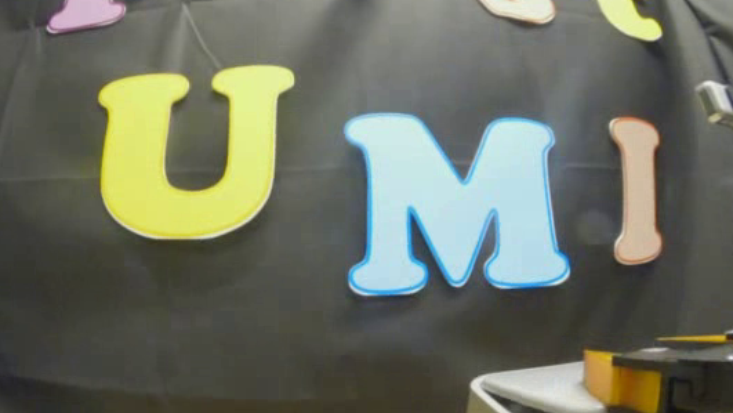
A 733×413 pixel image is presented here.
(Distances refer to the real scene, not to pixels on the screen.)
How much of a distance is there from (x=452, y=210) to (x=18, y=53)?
3.112ft

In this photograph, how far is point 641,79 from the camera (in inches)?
34.25

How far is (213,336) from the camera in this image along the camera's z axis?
64.5cm

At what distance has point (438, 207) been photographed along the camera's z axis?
727 mm

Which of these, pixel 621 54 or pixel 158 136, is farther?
pixel 621 54

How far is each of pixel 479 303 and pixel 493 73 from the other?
48.0cm

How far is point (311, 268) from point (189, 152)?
0.300 meters

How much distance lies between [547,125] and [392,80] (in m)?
0.312

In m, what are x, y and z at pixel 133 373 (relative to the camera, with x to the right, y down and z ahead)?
(-0.384, 0.314, 0.612)

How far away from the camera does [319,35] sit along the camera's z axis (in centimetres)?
76.2

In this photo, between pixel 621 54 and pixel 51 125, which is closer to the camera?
pixel 51 125

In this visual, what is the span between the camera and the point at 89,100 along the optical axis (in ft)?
2.219

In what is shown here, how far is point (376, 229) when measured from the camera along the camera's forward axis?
2.322ft

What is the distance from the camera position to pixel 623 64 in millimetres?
867

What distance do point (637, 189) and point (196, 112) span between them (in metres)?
0.876

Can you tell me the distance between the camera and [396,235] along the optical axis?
71.2 centimetres

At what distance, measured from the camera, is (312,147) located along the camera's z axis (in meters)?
0.719

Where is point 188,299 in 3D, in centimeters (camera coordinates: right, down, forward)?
(-28.3, 16.6, 64.9)

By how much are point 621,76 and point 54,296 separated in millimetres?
1267

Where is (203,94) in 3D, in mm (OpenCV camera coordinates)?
(-276, -228, 713)

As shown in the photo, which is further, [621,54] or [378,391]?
[621,54]
